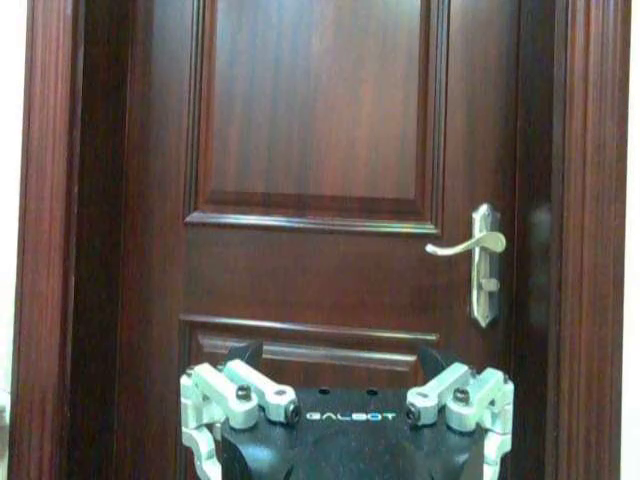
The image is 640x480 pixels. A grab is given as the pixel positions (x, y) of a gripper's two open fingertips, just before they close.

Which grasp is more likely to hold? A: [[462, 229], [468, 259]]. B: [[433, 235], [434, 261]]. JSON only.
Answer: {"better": "A", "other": "off_balance"}

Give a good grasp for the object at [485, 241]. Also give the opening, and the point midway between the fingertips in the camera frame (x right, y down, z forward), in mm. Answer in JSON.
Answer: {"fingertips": [[460, 233], [461, 259]], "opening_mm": 32, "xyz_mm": [218, 3, 521]}

